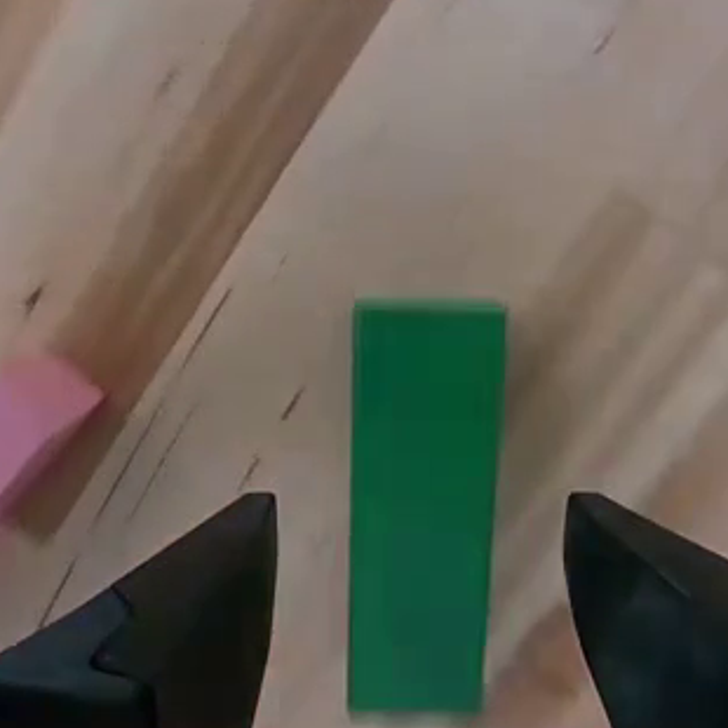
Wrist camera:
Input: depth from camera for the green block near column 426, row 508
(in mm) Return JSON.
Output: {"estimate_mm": 133}
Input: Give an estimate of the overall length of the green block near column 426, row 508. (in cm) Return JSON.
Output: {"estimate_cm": 7.7}
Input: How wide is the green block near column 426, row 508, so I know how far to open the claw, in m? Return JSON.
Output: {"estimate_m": 0.025}
